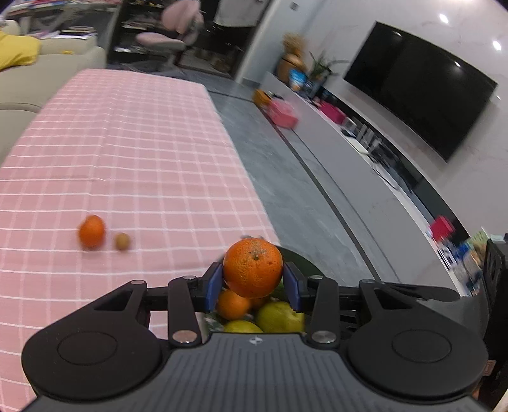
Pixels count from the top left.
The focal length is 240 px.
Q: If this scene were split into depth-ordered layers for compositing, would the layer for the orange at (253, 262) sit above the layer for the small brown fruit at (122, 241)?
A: Yes
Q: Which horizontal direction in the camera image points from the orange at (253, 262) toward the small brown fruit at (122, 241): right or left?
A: Left
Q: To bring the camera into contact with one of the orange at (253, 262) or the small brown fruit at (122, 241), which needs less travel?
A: The orange
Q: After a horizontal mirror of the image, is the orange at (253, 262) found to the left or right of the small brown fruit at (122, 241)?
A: Left
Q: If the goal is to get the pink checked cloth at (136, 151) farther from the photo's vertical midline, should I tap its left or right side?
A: Right
